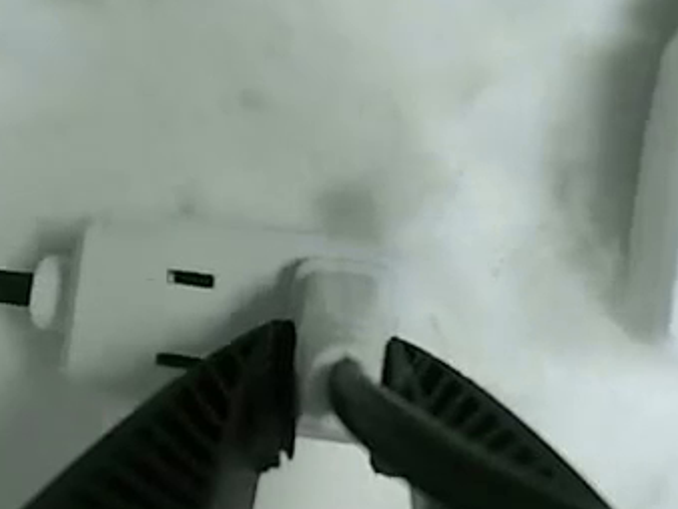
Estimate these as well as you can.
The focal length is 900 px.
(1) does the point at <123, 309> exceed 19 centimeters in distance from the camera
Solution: No.
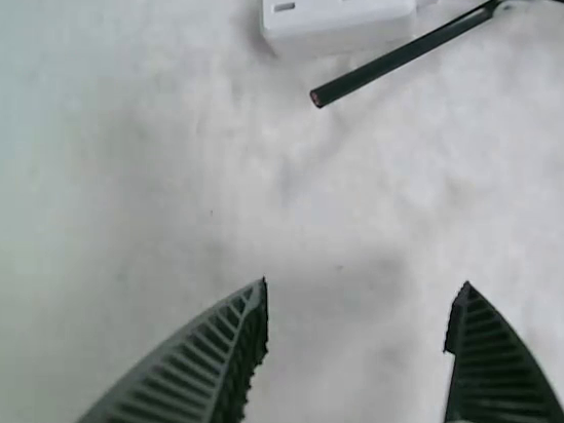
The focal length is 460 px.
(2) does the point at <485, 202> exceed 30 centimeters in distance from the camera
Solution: No.
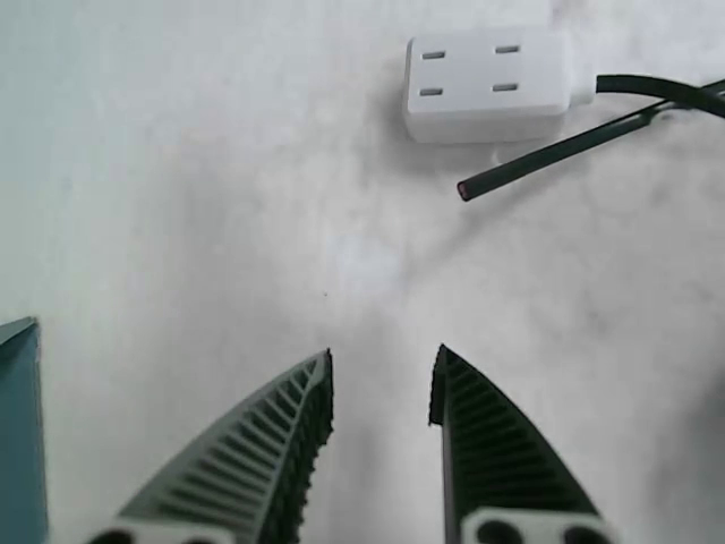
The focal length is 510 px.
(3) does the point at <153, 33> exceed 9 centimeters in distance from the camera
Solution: Yes.
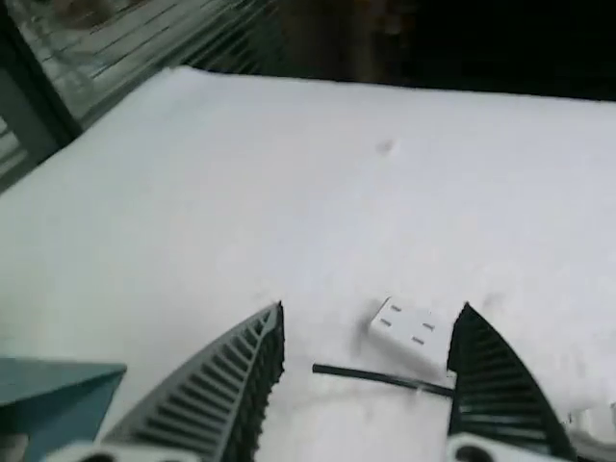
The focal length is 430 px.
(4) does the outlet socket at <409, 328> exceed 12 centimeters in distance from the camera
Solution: Yes.
